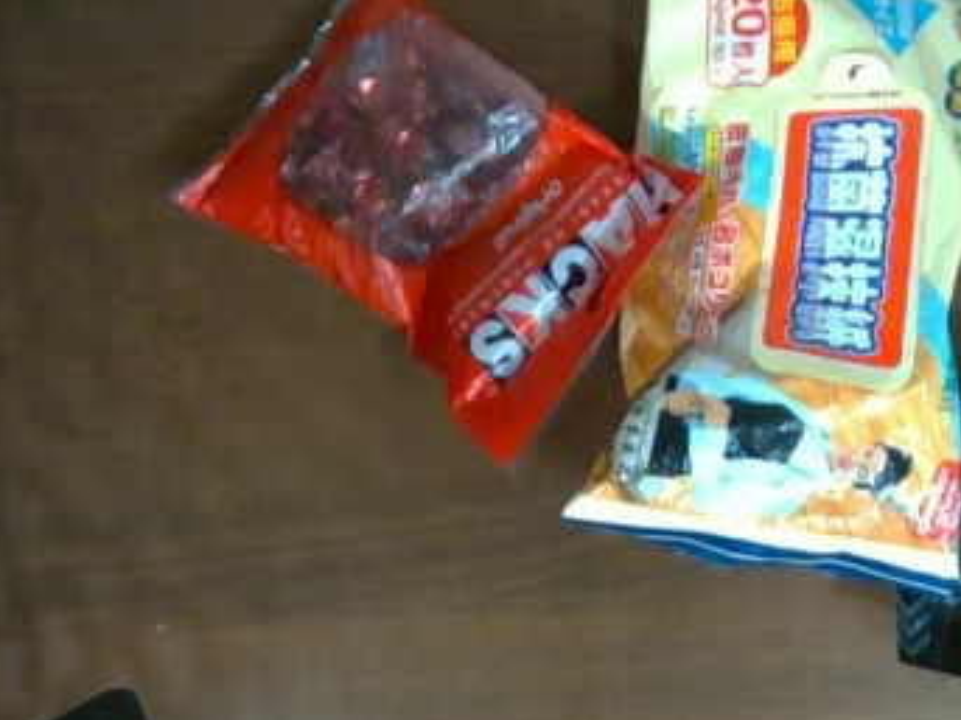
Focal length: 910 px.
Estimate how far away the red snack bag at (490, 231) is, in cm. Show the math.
Real span ≈ 13.6 cm
Edge pixels: (292, 72), (606, 325)
Span in pixels = sqrt((606 - 292)^2 + (325 - 72)^2) = 403 px
Distance from the camera = focal length * real span / span in pixels = 910 * 13.6 / 403 = 30.7 cm
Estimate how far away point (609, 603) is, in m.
0.33
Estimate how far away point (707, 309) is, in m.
0.30
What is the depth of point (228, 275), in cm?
33.7
